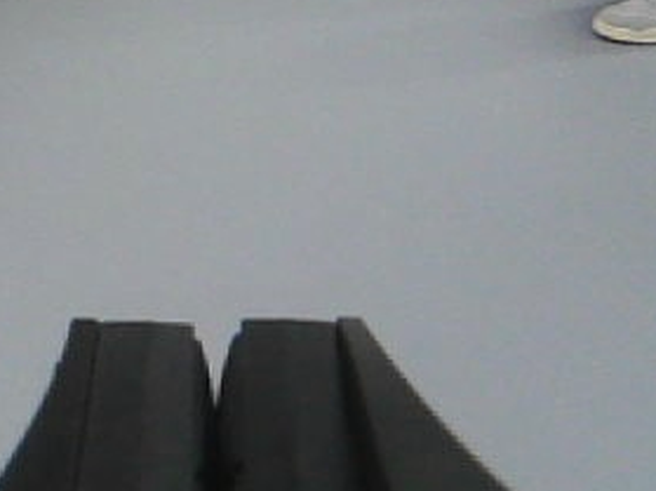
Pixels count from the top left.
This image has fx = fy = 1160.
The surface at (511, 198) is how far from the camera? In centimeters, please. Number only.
178.9
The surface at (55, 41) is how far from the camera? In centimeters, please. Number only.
237.8
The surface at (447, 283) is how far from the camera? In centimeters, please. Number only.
163.4
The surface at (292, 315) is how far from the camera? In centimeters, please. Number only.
154.8
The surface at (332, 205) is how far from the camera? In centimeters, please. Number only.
180.0
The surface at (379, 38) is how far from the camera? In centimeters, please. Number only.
227.4
